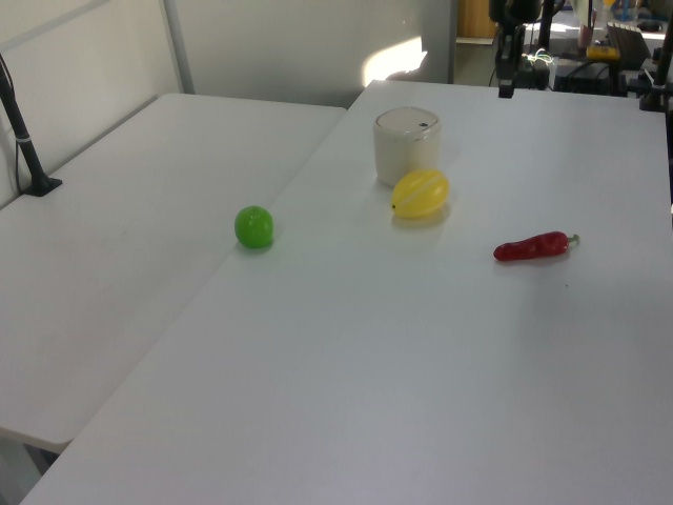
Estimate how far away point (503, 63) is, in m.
0.946
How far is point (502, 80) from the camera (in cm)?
100.5
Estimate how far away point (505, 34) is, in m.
0.937
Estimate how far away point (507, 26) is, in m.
0.929
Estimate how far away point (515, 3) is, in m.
0.906
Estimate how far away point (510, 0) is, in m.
0.908
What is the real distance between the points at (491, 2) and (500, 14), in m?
0.022
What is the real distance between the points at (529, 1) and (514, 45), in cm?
6.5
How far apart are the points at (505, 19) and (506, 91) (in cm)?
12.3
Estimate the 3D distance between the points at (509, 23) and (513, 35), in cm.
1.8
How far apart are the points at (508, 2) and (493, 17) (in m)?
0.033
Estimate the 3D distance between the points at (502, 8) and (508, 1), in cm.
1.4
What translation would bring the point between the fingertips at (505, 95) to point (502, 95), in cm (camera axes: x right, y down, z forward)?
-0.9, 0.3, -1.3
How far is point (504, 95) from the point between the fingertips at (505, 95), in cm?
1.6
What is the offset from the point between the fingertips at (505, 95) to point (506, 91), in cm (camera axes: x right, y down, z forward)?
-0.4, -0.1, -2.2
